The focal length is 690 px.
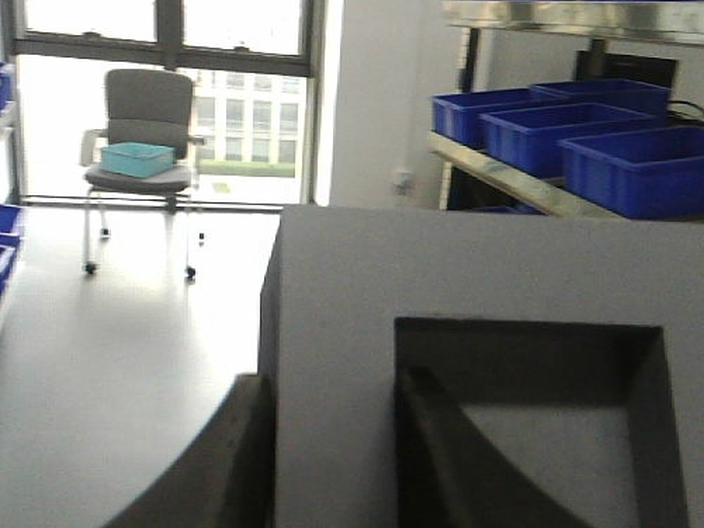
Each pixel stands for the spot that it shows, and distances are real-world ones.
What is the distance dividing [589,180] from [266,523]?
6.525ft

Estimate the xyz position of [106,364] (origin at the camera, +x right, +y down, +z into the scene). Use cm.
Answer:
(-81.4, 33.3, 229.3)

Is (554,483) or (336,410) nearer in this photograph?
(336,410)

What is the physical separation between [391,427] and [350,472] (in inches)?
0.54

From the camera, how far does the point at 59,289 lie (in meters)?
2.796

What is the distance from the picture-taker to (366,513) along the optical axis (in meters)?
0.109

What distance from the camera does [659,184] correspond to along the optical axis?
175.5 centimetres

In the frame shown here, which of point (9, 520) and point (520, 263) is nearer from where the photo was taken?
point (520, 263)

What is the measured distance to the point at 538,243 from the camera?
137 mm

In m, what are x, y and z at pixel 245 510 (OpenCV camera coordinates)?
(-0.013, 0.030, 0.086)

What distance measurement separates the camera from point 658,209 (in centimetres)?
177.9

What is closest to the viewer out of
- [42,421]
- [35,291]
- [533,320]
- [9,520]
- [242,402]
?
[242,402]

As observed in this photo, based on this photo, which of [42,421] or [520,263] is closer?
[520,263]

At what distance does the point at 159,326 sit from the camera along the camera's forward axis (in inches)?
102.10

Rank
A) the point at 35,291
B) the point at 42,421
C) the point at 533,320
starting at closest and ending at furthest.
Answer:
the point at 533,320 < the point at 42,421 < the point at 35,291

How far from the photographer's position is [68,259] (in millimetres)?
3118

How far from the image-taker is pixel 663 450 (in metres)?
0.140

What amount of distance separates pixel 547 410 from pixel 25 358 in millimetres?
2421

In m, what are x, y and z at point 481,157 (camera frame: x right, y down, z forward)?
(0.482, -0.395, 2.585)

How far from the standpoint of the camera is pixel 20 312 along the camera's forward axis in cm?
257.9

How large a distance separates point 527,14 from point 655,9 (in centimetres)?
62.7

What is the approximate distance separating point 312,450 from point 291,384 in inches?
0.42

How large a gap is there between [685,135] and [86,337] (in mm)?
2052
